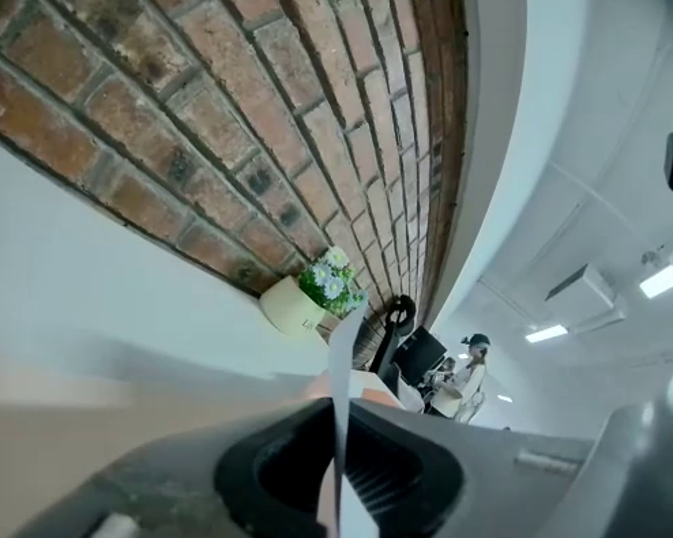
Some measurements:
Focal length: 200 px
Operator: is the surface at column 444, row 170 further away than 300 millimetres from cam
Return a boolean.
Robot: true
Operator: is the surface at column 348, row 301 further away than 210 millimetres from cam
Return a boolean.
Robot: true
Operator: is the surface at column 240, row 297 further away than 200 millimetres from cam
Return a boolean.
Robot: true
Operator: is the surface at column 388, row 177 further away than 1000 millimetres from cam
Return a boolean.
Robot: false
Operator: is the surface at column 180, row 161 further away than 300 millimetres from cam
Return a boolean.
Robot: false
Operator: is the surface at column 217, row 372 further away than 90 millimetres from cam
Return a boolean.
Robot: true
